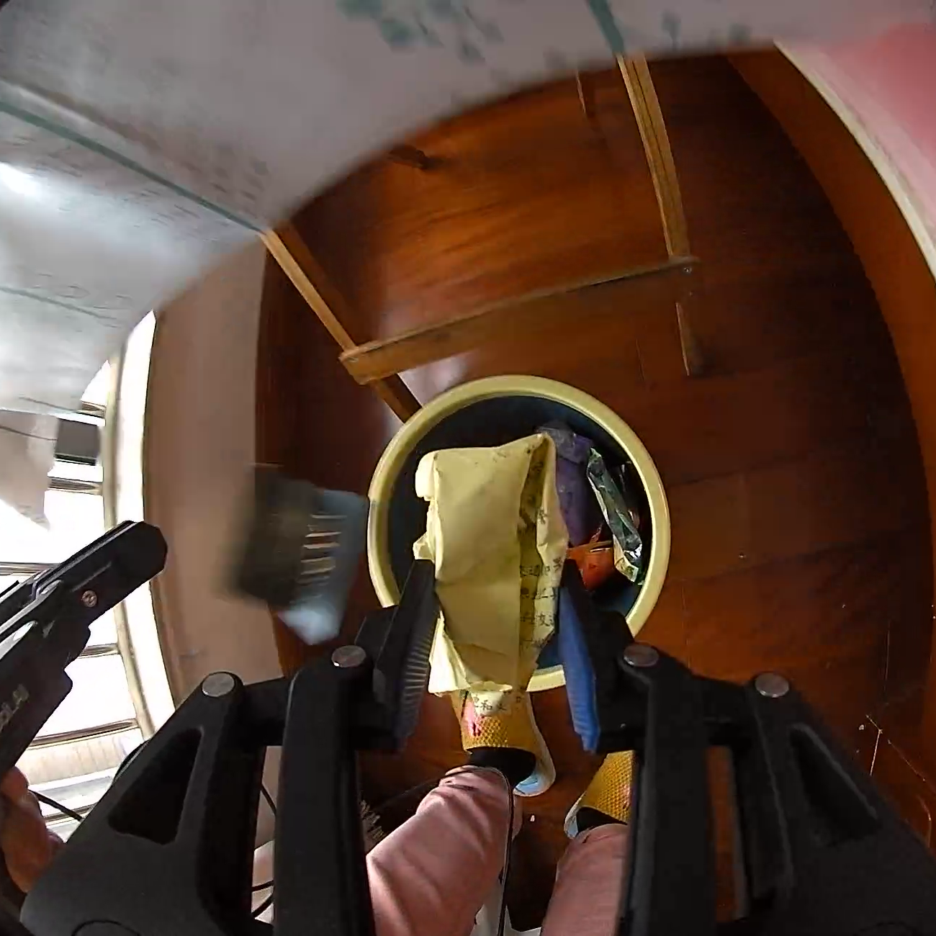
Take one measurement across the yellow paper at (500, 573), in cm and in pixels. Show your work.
Physical size ≈ 3.4 cm
Edge pixels: (436, 581), (561, 567)
Size in pixels = √((561 − 436)² + (581 − 567)²) = 126 px
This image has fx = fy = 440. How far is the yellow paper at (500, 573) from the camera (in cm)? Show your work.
Distance from the camera = focal length × physical size ÷ size in pixels = 440 × 3.4 ÷ 126 = 11.9 cm
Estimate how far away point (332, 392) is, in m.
0.747
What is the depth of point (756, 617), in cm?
45.6
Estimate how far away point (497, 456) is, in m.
0.118
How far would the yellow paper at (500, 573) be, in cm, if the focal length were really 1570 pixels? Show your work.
Distance from the camera = focal length × physical size ÷ size in pixels = 1570 × 3.4 ÷ 126 = 42.4 cm
